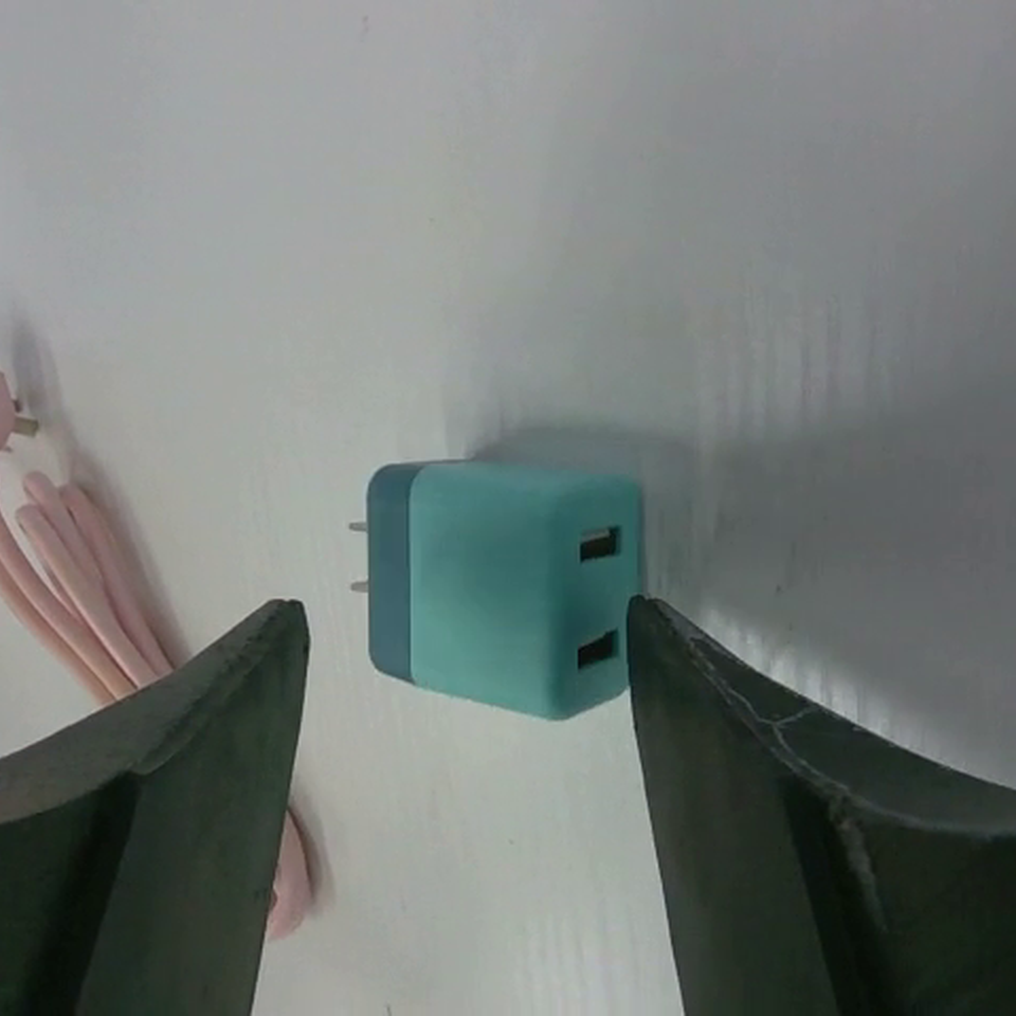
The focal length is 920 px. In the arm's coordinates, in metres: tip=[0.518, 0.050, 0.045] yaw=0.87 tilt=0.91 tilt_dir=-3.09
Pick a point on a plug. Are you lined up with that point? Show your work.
Plug: at (504, 583)
Where the gripper would land if lowered straight down: (482, 605)
Gap right in the picture ~ 0.004 m
Gap up in the picture ~ 0.005 m
Picture right, in the arm's axes = (cos(yaw), sin(yaw)) = (cos(0.87), sin(0.87)) = (0.645, 0.764)
Picture up, in the arm's axes = (-sin(yaw), cos(yaw)) = (-0.764, 0.645)
Move = gap right * picture right + gap up * picture up = 0.004 * (0.645, 0.764) + 0.005 * (-0.764, 0.645) = (-0.001, 0.006) m
New position = tip + move = (0.518, 0.050) + (-0.001, 0.006) = (0.517, 0.056) m
Distance to move = sqrt((-0.001)**2 + 0.006**2) = 0.006 m
Lined up (within 0.02 m)? 0.006 < 0.02, so yes
